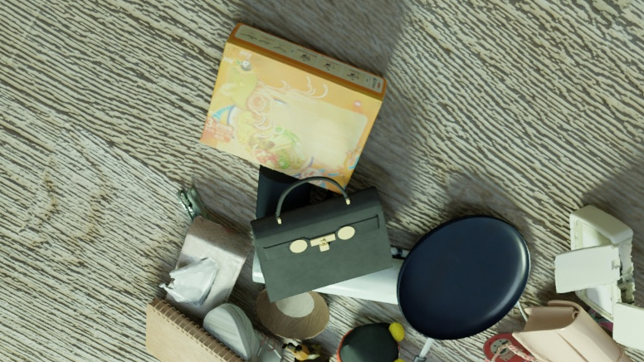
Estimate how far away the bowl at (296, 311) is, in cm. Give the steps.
Opposite edges: (256, 312), (329, 317)
Physical size parallel to the image plane ≈ 11.4 cm
Size in pixels = √((329 − 256)² + (317 − 312)²) = 73 px
Focal length ≈ 760 px
Depth = focal length × physical size ÷ size in pixels = 760 × 11.4 ÷ 73 = 118.7 cm
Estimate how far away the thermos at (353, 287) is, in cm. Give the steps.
Opposite edges: (252, 262), (397, 282)
Physical size parallel to the image plane ≈ 21.3 cm
Size in pixels = √((397 − 252)² + (282 − 262)²) = 146 px
Depth = focal length × physical size ÷ size in pixels = 760 × 21.3 ÷ 146 = 110.9 cm
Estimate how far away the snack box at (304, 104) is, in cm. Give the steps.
Opposite edges: (215, 80), (366, 139)
Physical size parallel to the image plane ≈ 20.2 cm
Size in pixels = √((366 − 215)² + (139 − 80)²) = 162 px
Depth = focal length × physical size ÷ size in pixels = 760 × 20.2 ÷ 162 = 94.8 cm
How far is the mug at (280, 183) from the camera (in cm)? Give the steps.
Opposite edges: (256, 194), (332, 194)
Physical size parallel to the image plane ≈ 10.4 cm
Size in pixels = 332 − 256 = 76 px
Depth = focal length × physical size ÷ size in pixels = 760 × 10.4 ÷ 76 = 104.0 cm
